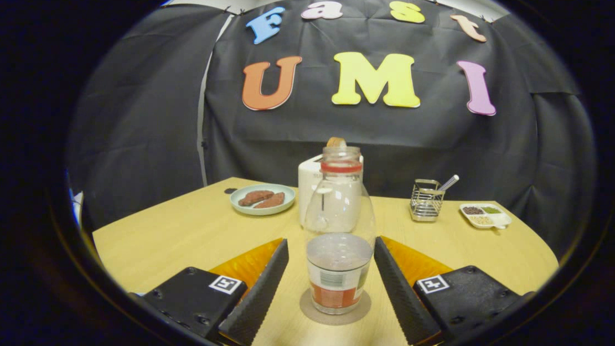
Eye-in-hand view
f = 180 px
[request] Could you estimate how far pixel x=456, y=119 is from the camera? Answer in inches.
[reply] Approx. 18.6 in.
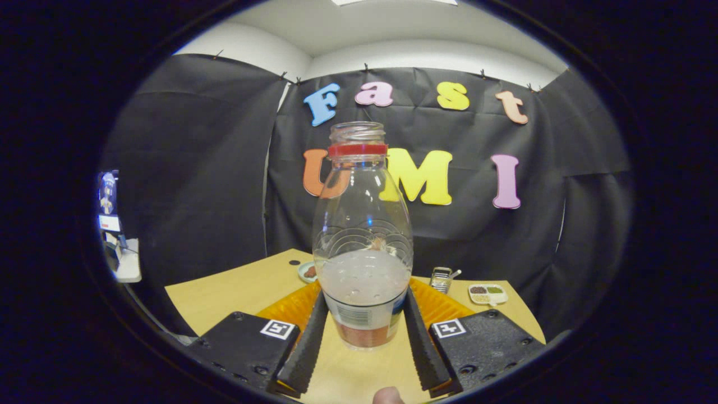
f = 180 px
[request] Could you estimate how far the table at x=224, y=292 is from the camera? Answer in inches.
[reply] Approx. 17.3 in.
